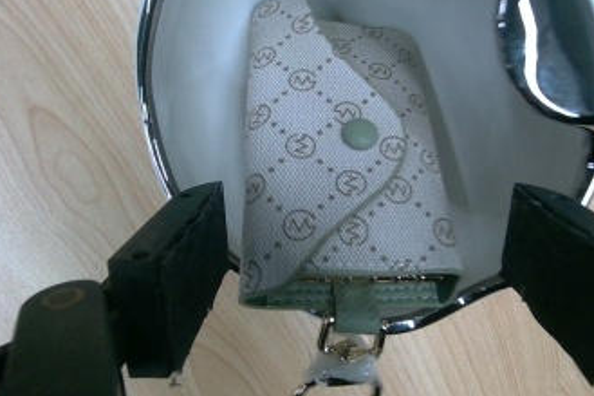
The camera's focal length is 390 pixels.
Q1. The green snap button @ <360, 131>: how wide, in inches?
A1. 0.4 in

